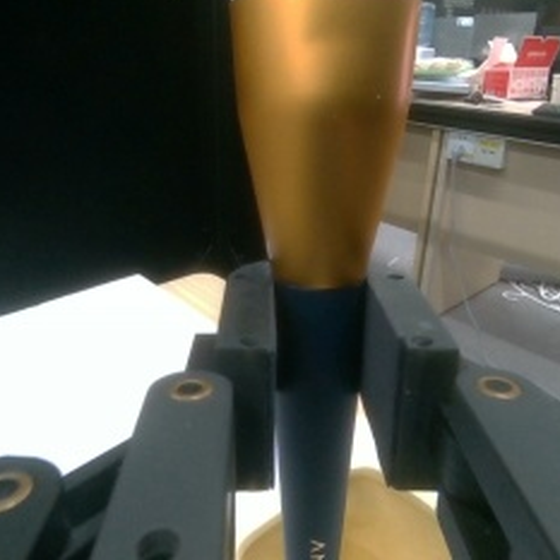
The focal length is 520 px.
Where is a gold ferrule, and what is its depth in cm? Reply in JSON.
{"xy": [323, 37], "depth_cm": 7.2}
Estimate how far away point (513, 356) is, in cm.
171.1
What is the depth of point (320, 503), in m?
0.094
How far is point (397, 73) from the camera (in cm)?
7.7
